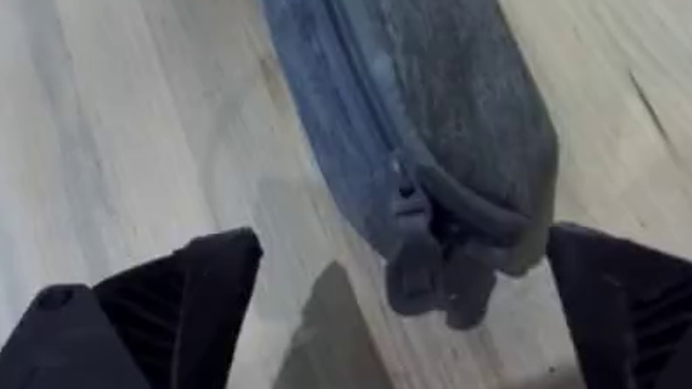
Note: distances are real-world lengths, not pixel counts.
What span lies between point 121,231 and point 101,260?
1.6 cm

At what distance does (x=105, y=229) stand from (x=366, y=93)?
0.18m

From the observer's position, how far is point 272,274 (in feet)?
0.89

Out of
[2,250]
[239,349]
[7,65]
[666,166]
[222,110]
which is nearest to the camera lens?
[666,166]

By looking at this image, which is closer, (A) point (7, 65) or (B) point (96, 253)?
(B) point (96, 253)

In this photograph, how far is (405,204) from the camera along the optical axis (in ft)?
0.59

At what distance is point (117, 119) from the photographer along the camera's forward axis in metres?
0.32

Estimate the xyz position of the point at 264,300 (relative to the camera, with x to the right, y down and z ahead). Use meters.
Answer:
(-0.034, 0.045, 0.271)

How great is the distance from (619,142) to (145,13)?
0.765 ft

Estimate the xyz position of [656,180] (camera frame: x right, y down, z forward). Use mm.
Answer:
(113, -5, 223)

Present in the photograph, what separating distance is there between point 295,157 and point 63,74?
5.58 inches

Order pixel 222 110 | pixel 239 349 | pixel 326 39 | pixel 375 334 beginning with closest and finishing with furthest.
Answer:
pixel 326 39
pixel 375 334
pixel 239 349
pixel 222 110

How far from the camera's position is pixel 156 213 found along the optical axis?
0.30 metres

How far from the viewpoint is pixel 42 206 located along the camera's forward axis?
325 mm

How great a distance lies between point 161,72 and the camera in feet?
1.03

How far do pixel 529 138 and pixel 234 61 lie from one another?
0.15 metres

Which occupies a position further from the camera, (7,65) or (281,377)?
(7,65)

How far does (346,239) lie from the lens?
26.3 cm

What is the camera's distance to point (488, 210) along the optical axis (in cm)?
18.7

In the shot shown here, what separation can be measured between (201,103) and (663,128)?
0.20 metres

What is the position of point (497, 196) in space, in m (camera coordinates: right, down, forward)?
(0.046, 0.001, 0.189)

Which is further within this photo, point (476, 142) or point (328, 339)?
point (328, 339)

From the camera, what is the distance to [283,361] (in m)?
0.26
